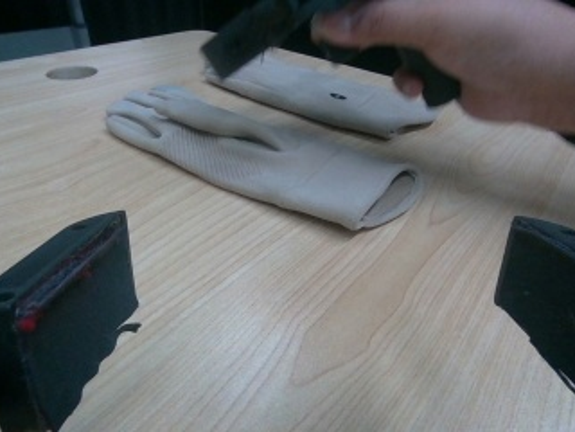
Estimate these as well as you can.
the surface at <51, 71> observed depth: 41cm.
which farther the surface at <543, 60> vs the surface at <209, 99>: The surface at <209, 99>.
distance from camera to the surface at <47, 153>: 26cm.
the surface at <487, 83>-the surface at <433, 414> closer to camera: The surface at <433, 414>.
the surface at <433, 414>–the surface at <529, 364> distance: 5cm.
